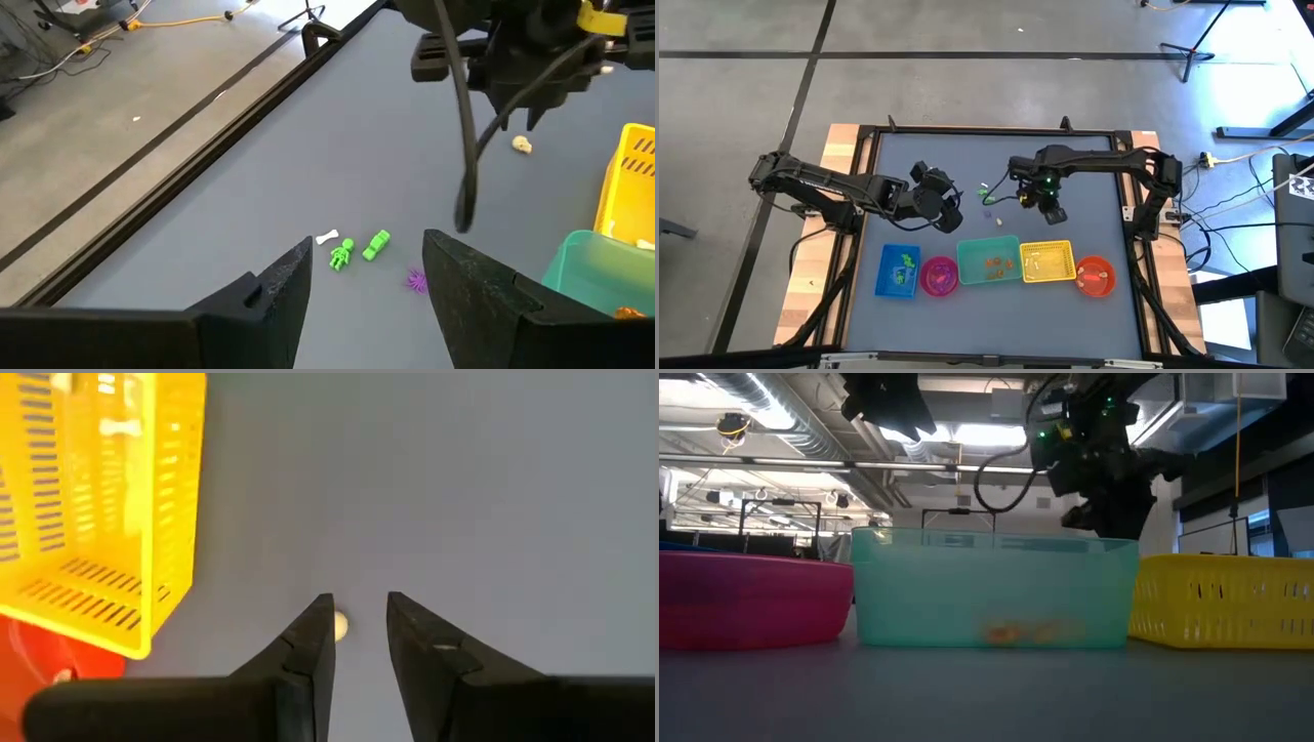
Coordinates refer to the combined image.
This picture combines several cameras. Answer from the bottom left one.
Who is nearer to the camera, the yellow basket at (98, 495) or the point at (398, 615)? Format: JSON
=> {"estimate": "point at (398, 615)"}
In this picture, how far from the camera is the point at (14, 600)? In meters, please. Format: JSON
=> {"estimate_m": 0.179}
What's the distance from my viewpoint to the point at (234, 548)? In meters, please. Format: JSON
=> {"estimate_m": 0.198}
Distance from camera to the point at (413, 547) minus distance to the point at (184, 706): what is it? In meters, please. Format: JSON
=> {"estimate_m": 0.141}
